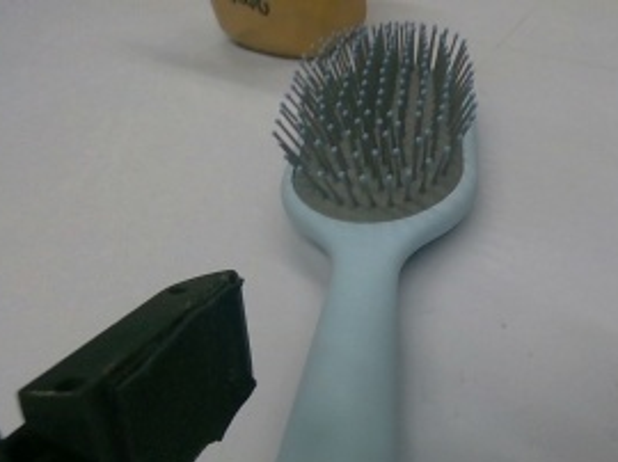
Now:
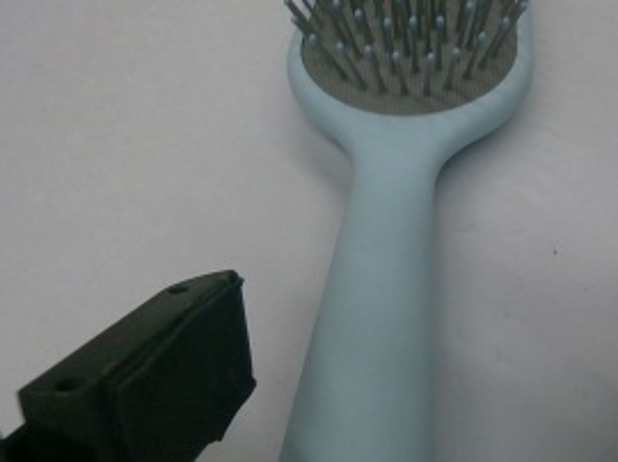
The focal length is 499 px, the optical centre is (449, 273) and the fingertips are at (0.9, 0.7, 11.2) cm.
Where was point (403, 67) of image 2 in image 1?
[371, 186]
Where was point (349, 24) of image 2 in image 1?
[328, 156]
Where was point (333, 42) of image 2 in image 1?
[315, 170]
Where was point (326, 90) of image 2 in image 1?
[311, 207]
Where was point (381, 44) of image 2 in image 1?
[354, 170]
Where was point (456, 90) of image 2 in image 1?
[414, 201]
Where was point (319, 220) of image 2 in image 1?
[304, 310]
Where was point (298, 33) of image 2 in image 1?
[289, 165]
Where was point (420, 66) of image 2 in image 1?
[384, 185]
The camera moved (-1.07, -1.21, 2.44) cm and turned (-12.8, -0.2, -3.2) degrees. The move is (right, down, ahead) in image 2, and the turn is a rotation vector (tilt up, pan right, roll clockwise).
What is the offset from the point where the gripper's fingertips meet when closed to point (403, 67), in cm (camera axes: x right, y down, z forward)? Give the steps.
Same point in image 1: (371, 186)
Lens distortion: small
With the camera's turn undone = (371, 186) rotated by (12.8, 0.2, 3.2) degrees = (376, 60)
Parallax in x = 376 - 403 = -27 px
Pixels from centre = 376 - 449 = -73 px
Depth = (focal length * move right - pixels from centre * move ahead) / parallax = (499 * (-1.07) - (-73) * 2.44) / (-27) = (-533.93 - (-178.12)) / (-27) = -355.81 / (-27) = 13.2 cm
Right of the camera = (x - centre x) * depth / focal length = (403 - 449) * 13.2 / 499 = -1.2 cm
Down from the camera = (y - centre y) * depth / focal length = (67 - 273) * 13.2 / 499 = -5.4 cm
Offset = (right, down, depth) - fingertips = (-1.2, -5.4, 13.2) - (0.9, 0.7, 11.2) = (-2.1, -6.1, 2.0) cm
Between the fingers? no
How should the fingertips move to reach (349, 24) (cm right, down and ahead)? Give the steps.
Same point in image 1: (328, 156)
Lens distortion: small
With the camera's turn undone = (328, 156) rotated by (12.8, 0.2, 3.2) degrees = (330, 22)
Parallax in x = 330 - 349 = -19 px
Pixels from centre = 330 - 449 = -119 px
Depth = (focal length * move right - pixels from centre * move ahead) / parallax = (499 * (-1.07) - (-119) * 2.44) / (-19) = (-533.93 - (-290.36)) / (-19) = -243.57 / (-19) = 12.8 cm
Right of the camera = (x - centre x) * depth / focal length = (349 - 449) * 12.8 / 499 = -2.6 cm
Down from the camera = (y - centre y) * depth / focal length = (24 - 273) * 12.8 / 499 = -6.4 cm
Offset = (right, down, depth) - fingertips = (-2.6, -6.4, 12.8) - (0.9, 0.7, 11.2) = (-3.5, -7.1, 1.6) cm
Between the fingers? no
